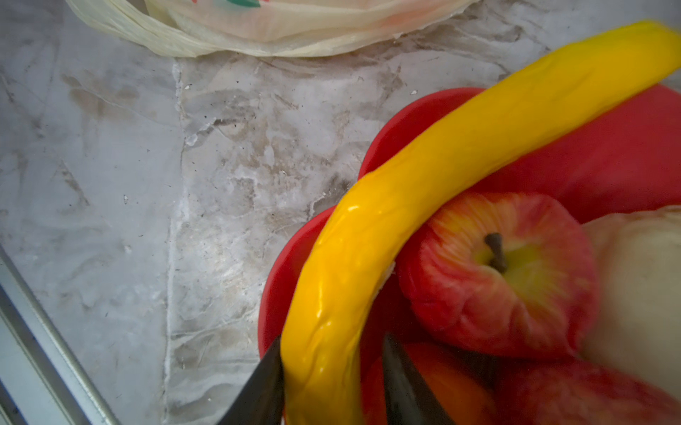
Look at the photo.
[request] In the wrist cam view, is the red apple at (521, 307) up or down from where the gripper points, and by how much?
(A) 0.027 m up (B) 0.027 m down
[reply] (A) 0.027 m up
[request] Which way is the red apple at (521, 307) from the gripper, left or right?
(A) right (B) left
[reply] (A) right
